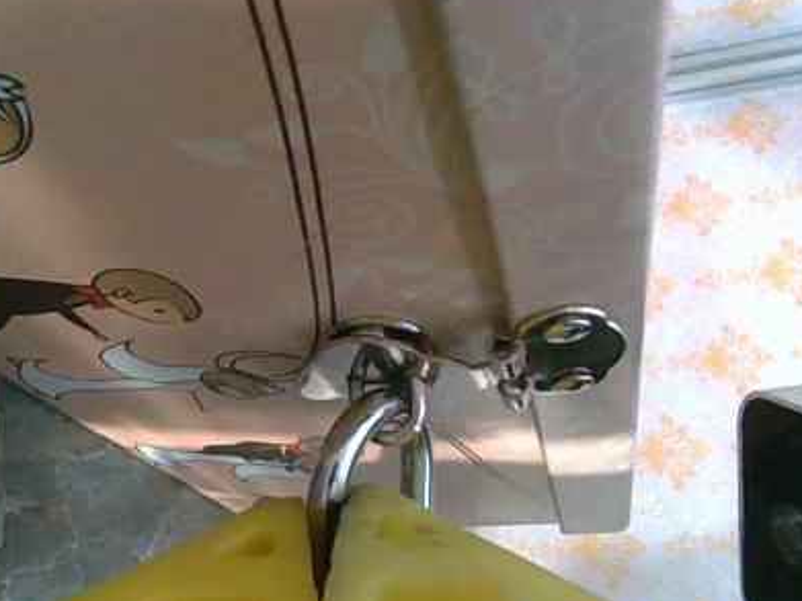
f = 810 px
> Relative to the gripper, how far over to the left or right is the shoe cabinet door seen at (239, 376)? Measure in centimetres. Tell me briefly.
No shoe cabinet door in view, so I can't say.
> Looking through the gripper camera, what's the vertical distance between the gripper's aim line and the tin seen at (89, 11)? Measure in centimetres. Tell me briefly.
Jog 6.2 centimeters up.
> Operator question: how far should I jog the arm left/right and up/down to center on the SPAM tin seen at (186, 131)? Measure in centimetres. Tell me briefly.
No SPAM tin in view, so I can't say.
